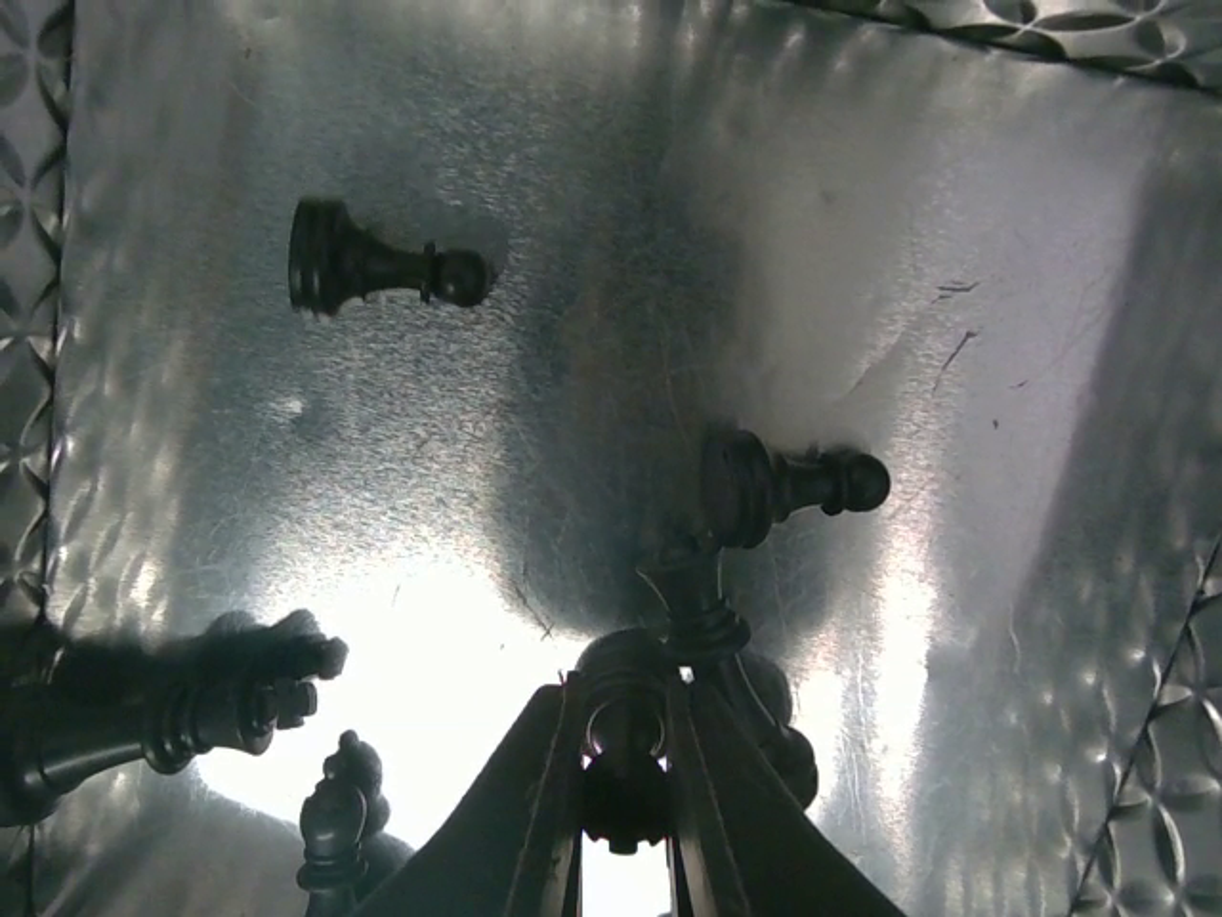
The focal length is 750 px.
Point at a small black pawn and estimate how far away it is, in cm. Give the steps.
Pixel: (337, 258)
Edges: (289, 256), (482, 256)
Apparent size = 482 - 289 = 193 px
True size: about 2.6 cm
Depth = focal length * true size / apparent size = 750 * 2.6 / 193 = 10.1 cm
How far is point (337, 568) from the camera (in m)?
0.114
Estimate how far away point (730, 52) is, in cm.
9.8
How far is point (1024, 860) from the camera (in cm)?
12.1
